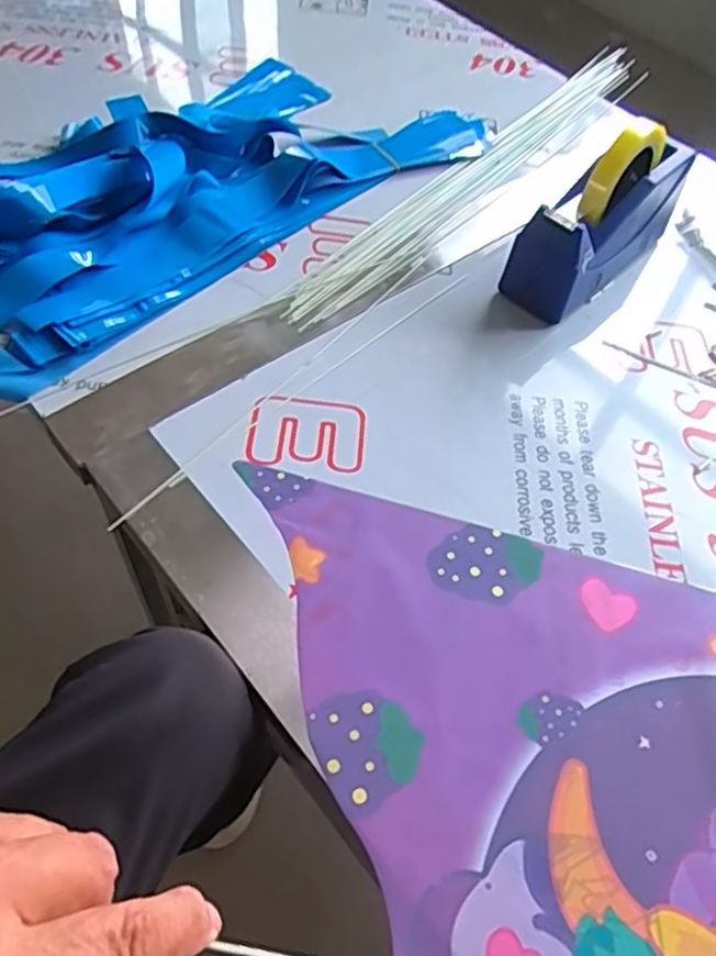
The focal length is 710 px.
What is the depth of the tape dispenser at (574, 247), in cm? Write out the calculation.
Edges: (508, 301), (687, 148)
Physical size ≈ 21.7 cm
Size in pixels = √((687 - 508)² + (301 - 148)²) = 235 px
Depth = focal length × physical size / size in pixels = 710 × 21.7 / 235 = 65.6 cm
